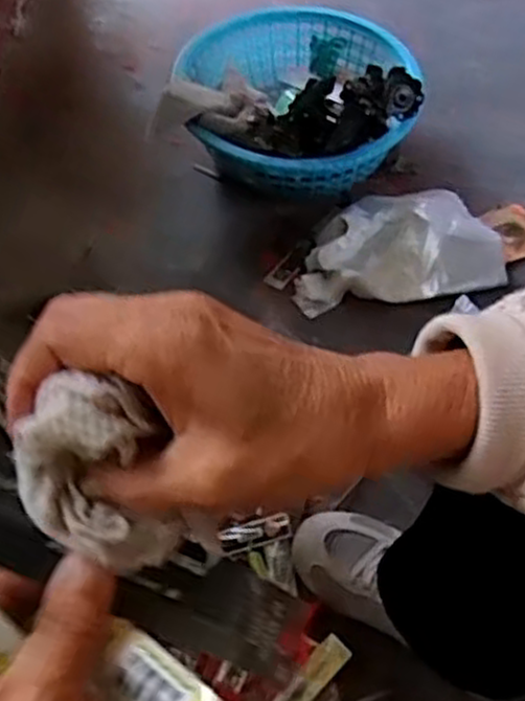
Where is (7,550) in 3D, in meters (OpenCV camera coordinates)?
(-0.087, 0.069, 0.279)

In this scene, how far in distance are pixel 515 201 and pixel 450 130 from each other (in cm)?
14.9

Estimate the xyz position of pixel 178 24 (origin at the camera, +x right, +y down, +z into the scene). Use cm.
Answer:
(-13.5, -54.0, 133.5)

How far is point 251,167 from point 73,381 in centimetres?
78.7

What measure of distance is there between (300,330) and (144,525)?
0.70m

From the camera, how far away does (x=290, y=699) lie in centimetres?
68.8

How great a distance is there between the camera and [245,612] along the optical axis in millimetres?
300

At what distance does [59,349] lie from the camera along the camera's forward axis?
25.4 cm

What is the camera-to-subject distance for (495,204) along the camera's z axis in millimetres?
1056

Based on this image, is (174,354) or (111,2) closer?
(174,354)

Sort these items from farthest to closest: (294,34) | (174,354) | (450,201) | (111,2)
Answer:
(111,2) → (294,34) → (450,201) → (174,354)

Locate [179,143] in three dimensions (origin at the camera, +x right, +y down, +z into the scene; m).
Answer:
(-0.116, -0.297, 1.157)

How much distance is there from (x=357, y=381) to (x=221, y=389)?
4.7 centimetres

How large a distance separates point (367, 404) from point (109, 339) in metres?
0.09

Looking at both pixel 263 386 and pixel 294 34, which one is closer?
pixel 263 386

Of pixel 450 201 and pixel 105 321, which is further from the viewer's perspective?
pixel 450 201

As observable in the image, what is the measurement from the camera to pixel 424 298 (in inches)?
37.70

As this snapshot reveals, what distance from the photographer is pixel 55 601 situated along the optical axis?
27.1 cm

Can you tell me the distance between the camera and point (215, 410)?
248 millimetres

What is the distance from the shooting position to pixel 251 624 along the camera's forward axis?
0.30 metres

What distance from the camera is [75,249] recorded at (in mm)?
1096

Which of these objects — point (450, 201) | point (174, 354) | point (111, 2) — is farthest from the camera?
point (111, 2)

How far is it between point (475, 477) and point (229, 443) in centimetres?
10.3
